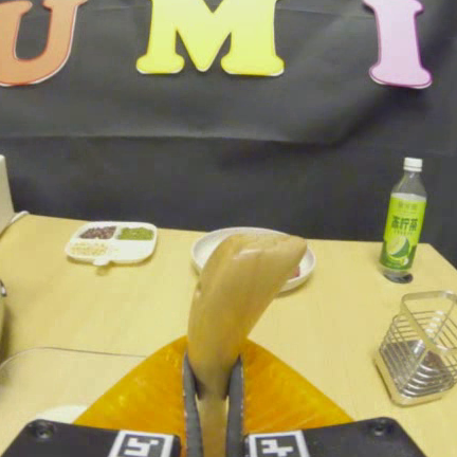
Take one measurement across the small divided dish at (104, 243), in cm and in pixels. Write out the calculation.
True size: about 16.3 cm
Edges: (67, 243), (156, 243)
Apparent size = 156 - 67 = 89 px
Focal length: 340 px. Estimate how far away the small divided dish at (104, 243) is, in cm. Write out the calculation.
Depth = focal length * true size / apparent size = 340 * 16.3 / 89 = 62.3 cm
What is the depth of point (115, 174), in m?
0.810
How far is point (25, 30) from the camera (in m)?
0.685
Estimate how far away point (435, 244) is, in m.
0.771
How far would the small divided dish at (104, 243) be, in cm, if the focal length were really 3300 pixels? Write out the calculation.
Depth = focal length * true size / apparent size = 3300 * 16.3 / 89 = 604.4 cm
